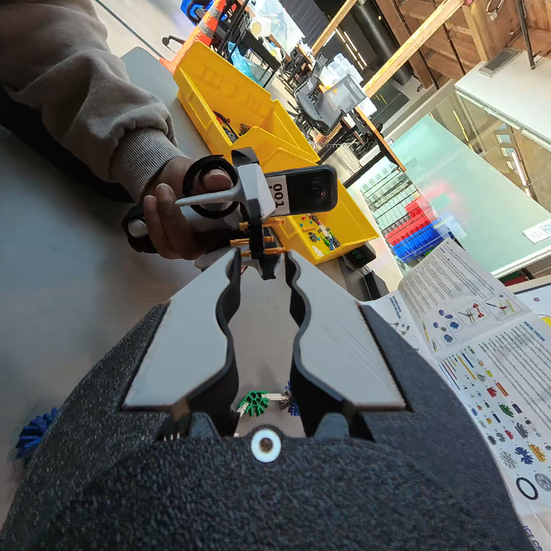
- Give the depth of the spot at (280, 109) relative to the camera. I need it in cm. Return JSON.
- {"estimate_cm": 70}
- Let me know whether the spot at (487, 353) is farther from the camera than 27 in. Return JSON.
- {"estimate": false}
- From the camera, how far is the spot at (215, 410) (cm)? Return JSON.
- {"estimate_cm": 7}
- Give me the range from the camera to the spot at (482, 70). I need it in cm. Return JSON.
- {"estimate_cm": 495}
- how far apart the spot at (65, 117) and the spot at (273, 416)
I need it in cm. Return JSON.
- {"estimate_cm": 35}
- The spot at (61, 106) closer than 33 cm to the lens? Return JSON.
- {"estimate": true}
